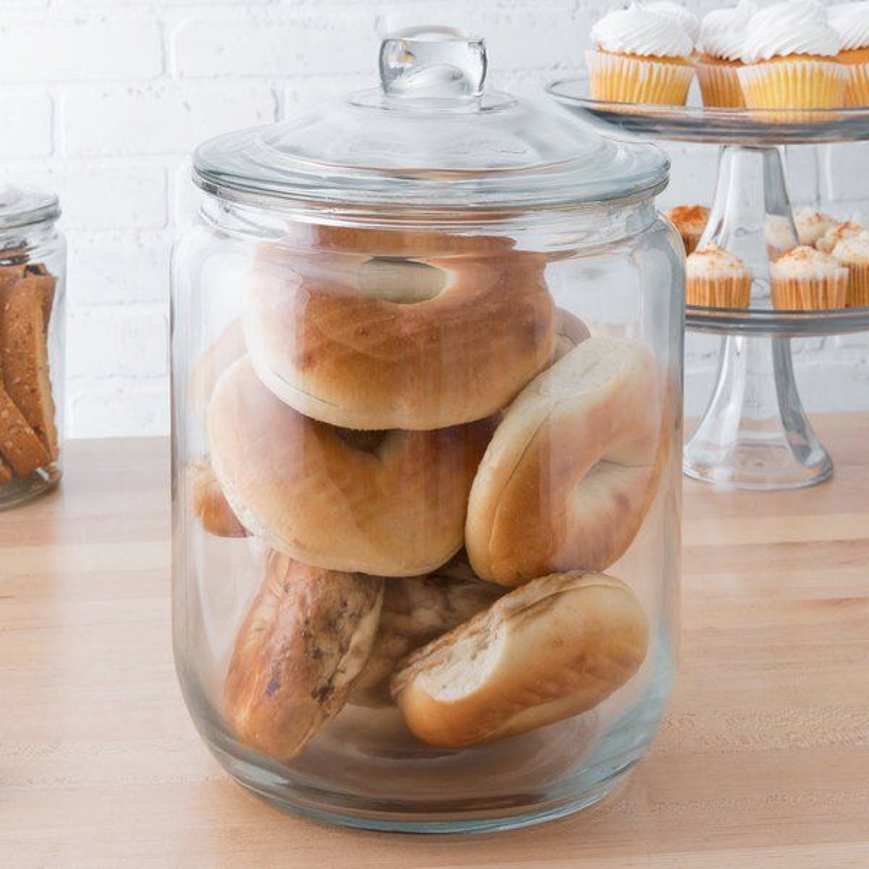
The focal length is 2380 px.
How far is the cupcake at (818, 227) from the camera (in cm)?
143.4
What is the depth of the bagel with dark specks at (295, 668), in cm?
82.7
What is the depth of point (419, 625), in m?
0.83
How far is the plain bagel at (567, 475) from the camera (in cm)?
83.1
